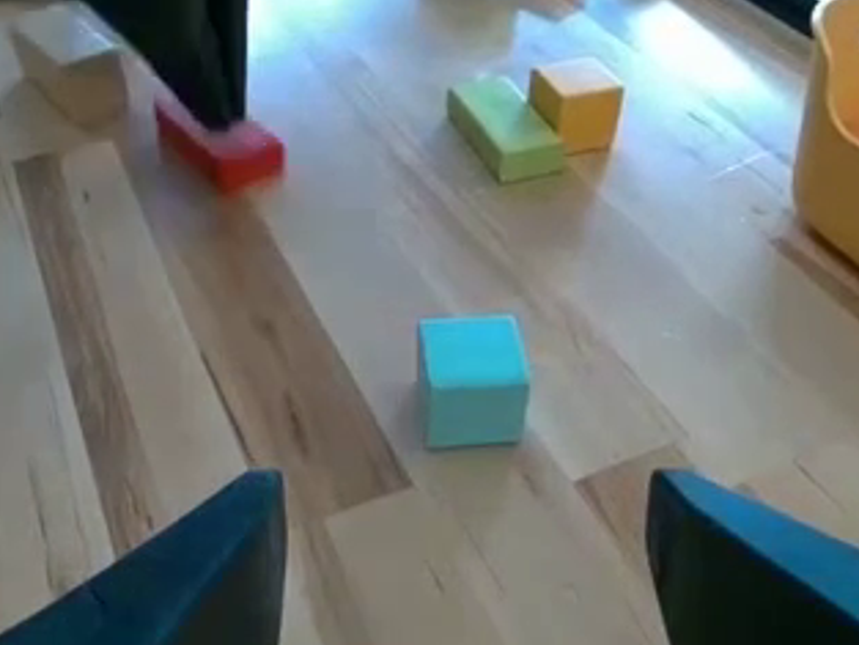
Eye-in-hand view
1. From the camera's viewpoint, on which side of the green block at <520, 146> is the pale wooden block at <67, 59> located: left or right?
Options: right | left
left
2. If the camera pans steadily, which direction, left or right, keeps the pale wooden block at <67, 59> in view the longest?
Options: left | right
left
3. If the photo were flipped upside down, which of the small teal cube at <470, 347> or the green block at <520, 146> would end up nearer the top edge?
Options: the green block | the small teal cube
the small teal cube
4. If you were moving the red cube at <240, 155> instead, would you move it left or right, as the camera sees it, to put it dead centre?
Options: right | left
right
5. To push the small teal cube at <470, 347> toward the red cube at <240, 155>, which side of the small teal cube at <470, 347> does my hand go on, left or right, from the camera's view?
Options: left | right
right
